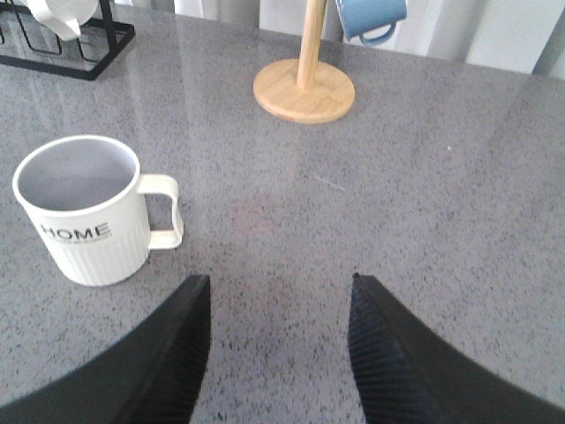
Please tell me the depth of the spot at (185, 265) as seen from the camera. (in centimeters) Return JSON.
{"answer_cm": 38}

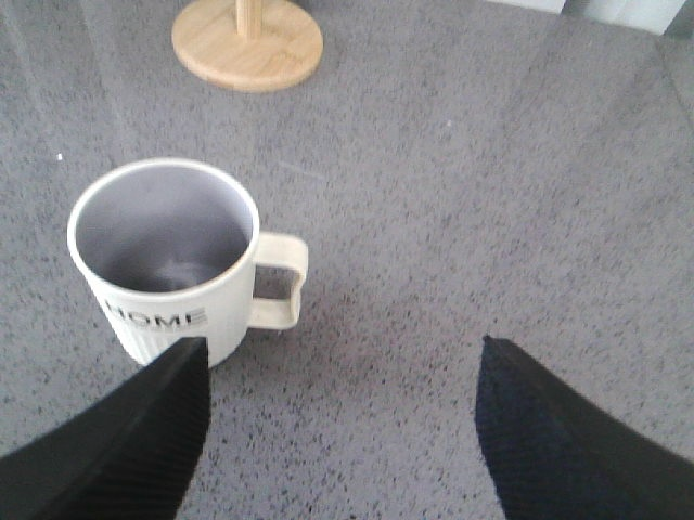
Please tell me the depth of the spot at (36, 451) as seen from the camera. (in centimeters) Return JSON.
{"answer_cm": 7}

